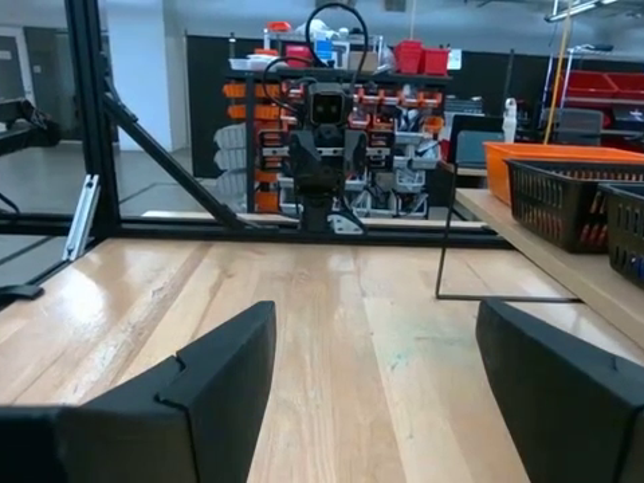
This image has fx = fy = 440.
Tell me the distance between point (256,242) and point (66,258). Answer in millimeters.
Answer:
Approximately 286 millimeters
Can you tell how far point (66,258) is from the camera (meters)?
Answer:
Approximately 0.638 meters
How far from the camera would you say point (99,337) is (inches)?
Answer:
Approximately 17.6 inches
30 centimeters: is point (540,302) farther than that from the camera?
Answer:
Yep
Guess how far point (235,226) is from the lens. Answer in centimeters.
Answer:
Approximately 75.0 centimeters
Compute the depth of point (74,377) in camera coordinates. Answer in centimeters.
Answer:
Approximately 38.4 centimeters
